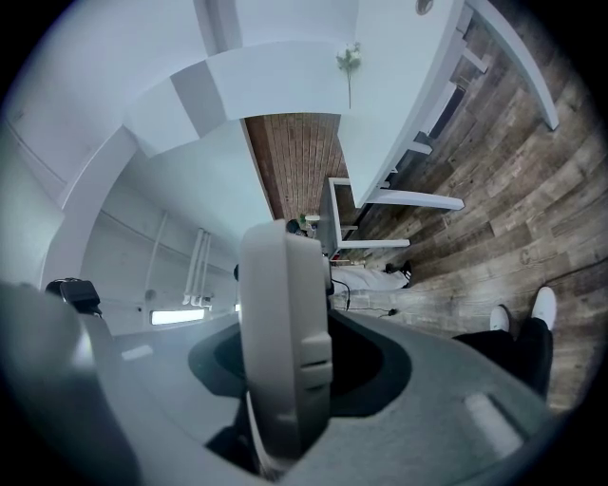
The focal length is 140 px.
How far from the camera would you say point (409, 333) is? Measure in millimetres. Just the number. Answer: 57
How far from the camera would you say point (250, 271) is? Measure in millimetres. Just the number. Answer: 60
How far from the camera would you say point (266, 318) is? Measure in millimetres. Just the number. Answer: 55
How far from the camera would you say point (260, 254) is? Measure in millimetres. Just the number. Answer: 62
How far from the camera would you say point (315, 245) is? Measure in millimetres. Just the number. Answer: 71
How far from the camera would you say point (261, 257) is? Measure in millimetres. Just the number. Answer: 62
